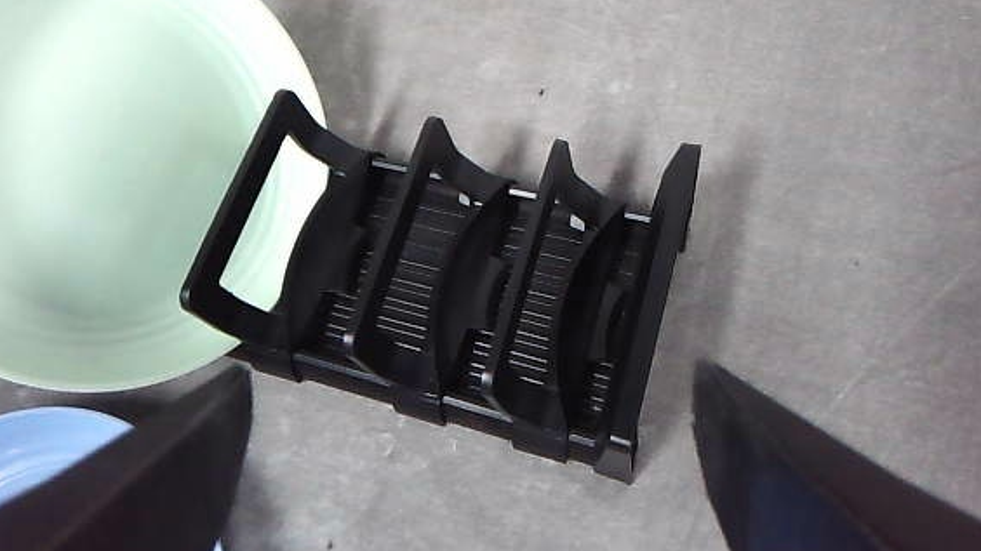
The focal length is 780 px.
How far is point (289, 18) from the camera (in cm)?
46.4
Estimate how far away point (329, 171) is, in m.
0.380
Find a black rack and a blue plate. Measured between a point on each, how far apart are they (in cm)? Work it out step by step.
Black rack: pixel (451, 294), depth ≈ 34.4 cm
Blue plate: pixel (7, 454), depth ≈ 36.8 cm
Gap across the image ≈ 22.1 cm
Depth gap = 36.8 - 34.4 = 2.4 cm
Straight-line distance = √(gap across the image² + depth gap²) = √(22.1² + 2.4²) = 22.2 cm
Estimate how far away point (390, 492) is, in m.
0.337
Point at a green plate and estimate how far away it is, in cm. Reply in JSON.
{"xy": [96, 72], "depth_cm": 34.8}
